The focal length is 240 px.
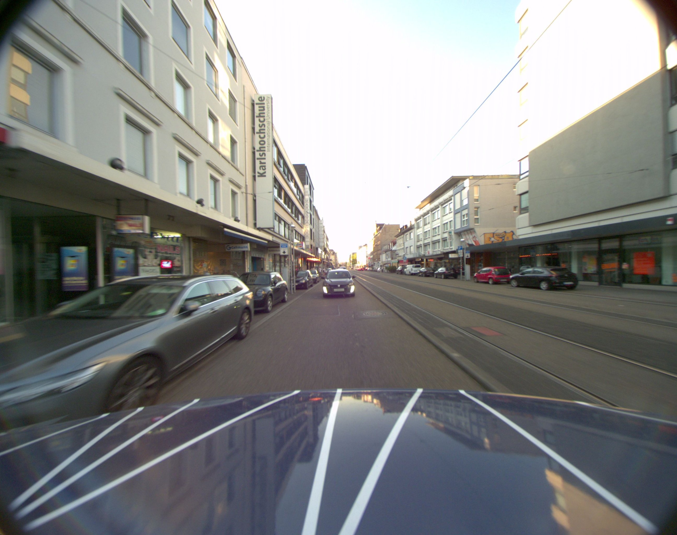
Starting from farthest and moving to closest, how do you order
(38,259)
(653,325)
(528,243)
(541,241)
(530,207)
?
(530,207)
(528,243)
(541,241)
(38,259)
(653,325)

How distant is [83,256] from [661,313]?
18229mm

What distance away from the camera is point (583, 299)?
1145cm

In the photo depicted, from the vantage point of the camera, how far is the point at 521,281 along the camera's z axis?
16482 mm

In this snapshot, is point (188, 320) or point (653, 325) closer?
point (188, 320)

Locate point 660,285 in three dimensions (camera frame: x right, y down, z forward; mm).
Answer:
(16978, 819, 12593)

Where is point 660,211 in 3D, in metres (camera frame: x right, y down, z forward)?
(16.83, -3.06, 12.48)

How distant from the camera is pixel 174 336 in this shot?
3.13 metres

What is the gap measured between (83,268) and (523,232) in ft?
93.7

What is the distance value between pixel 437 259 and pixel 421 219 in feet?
41.0

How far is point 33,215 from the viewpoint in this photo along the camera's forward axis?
18.3ft

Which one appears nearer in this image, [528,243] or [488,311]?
[488,311]

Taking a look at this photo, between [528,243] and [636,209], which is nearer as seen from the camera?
[636,209]

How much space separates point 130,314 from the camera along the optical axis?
13.7 feet

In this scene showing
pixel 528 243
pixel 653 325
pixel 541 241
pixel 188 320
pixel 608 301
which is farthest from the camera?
pixel 528 243

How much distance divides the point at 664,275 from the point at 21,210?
2515cm

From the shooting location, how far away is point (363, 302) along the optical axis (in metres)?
11.2

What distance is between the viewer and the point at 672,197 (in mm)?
11987

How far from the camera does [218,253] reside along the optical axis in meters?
14.1

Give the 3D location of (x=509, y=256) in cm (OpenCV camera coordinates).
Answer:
(1942, -160, 2727)

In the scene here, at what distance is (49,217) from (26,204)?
41.6 inches

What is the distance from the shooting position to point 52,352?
231cm

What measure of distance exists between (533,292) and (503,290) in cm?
162
